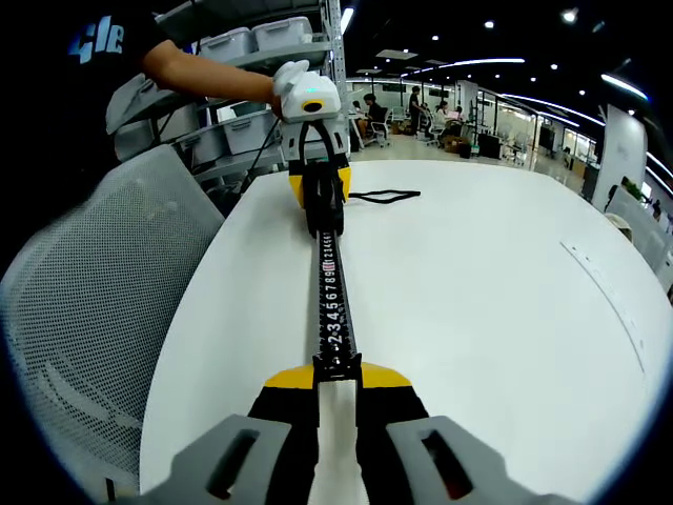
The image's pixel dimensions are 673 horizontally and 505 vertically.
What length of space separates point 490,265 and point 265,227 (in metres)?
0.313

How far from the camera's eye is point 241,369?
14.9 cm

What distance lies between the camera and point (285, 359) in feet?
0.515

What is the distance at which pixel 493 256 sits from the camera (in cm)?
23.2

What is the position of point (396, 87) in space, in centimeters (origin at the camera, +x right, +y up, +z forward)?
(152.4, 458.2, 444.4)

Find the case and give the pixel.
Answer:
(321, 205)

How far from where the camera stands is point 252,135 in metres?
1.054

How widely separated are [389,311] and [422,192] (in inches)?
11.40

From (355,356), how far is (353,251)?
157 millimetres

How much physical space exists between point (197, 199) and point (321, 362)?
0.353m

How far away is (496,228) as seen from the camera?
0.281 metres

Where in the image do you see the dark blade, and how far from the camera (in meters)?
(331,295), 0.166 meters

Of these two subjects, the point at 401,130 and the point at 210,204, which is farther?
the point at 401,130

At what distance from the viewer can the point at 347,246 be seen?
266mm

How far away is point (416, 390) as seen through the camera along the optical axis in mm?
129

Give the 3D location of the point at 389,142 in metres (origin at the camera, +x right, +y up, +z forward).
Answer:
(1.113, 2.622, 4.361)

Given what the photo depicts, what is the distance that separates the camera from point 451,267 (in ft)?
0.733

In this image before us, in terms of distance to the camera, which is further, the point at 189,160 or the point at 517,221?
the point at 189,160

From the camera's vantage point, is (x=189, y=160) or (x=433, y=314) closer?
(x=433, y=314)
